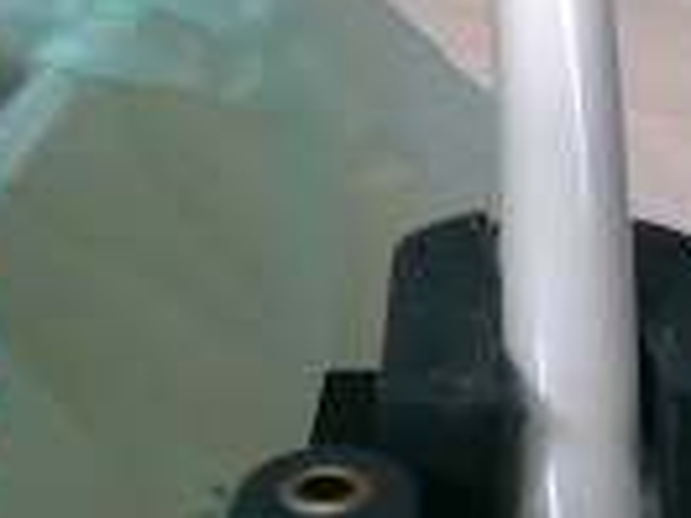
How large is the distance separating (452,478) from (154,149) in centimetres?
11.5

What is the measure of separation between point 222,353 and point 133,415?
20 millimetres

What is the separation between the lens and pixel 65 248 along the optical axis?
16.7 cm

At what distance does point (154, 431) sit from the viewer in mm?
189

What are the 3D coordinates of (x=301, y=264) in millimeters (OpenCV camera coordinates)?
(-7, 1, 201)

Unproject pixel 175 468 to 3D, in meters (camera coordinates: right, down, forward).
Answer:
(-0.028, 0.035, 0.194)

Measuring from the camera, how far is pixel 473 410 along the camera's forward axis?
2.59 inches

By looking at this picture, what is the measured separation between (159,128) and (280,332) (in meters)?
0.05

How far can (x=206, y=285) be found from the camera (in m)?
0.19

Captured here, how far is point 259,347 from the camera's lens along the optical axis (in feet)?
0.66

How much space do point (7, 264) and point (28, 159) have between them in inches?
0.58

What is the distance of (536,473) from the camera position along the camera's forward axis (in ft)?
0.23

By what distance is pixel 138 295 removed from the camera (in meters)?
0.18

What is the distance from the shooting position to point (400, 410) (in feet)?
0.22

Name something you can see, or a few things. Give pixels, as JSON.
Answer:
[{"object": "bar", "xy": [547, 133]}]

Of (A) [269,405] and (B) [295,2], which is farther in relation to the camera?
(A) [269,405]
